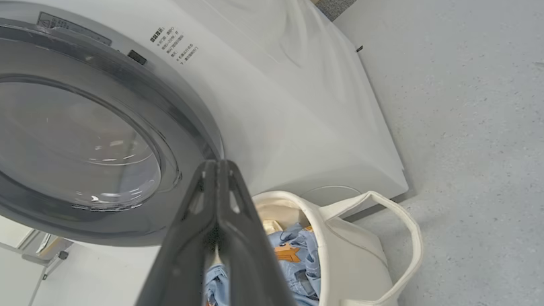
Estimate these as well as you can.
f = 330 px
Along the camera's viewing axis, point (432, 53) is 686 millimeters out.
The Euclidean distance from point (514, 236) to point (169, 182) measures 458 millimeters.
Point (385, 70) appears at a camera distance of 753 millimeters.
